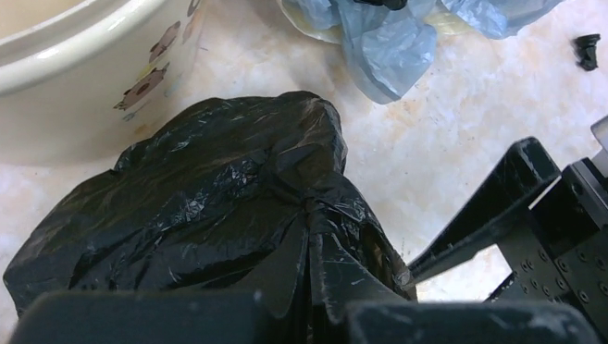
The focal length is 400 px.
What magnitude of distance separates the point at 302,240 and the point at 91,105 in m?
0.12

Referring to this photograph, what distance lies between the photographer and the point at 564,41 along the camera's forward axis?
478 millimetres

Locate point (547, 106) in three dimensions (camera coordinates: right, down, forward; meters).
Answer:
(0.285, -0.076, 0.460)

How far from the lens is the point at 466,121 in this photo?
16.79 inches

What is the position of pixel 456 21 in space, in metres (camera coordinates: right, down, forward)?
(0.156, -0.154, 0.404)

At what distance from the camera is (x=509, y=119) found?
0.44 meters

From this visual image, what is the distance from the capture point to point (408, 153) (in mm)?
403

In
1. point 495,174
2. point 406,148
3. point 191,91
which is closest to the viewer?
point 495,174

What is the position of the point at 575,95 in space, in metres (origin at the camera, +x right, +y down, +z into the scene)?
(0.328, -0.092, 0.473)

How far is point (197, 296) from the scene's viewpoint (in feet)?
0.11

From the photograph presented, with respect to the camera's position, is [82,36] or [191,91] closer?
[82,36]

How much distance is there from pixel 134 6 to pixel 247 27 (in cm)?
27.0

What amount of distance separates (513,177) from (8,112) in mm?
196

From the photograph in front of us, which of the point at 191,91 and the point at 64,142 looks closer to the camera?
the point at 64,142

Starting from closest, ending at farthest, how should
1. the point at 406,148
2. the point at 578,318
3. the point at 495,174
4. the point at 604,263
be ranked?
the point at 578,318 < the point at 604,263 < the point at 495,174 < the point at 406,148

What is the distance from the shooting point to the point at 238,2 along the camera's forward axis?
37.2cm

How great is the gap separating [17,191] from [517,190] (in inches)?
13.40

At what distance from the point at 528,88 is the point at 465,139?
112mm

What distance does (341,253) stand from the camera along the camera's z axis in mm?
105

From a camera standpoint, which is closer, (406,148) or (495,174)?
(495,174)

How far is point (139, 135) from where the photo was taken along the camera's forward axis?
0.29 metres

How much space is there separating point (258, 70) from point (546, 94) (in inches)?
13.35

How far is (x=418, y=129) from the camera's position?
0.41 m
